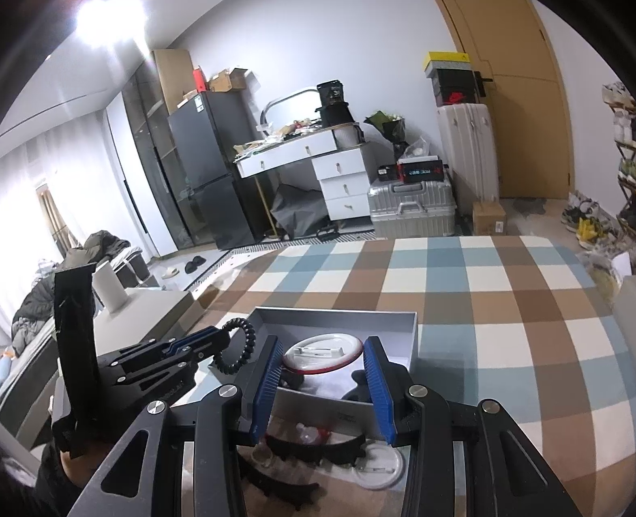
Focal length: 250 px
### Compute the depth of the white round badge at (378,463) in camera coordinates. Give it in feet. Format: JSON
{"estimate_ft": 0.5}

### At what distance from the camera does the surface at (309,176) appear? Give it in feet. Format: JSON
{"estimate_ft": 6.9}

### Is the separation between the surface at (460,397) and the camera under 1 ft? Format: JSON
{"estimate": true}

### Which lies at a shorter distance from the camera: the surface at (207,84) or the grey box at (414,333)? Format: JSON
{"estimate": "grey box at (414,333)"}

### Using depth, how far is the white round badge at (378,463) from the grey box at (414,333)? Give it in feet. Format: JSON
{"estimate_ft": 0.4}

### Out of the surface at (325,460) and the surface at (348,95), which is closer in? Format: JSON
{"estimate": "surface at (325,460)"}

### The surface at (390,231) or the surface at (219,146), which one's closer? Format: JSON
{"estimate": "surface at (390,231)"}

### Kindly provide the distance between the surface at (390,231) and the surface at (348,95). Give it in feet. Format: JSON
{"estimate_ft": 3.8}

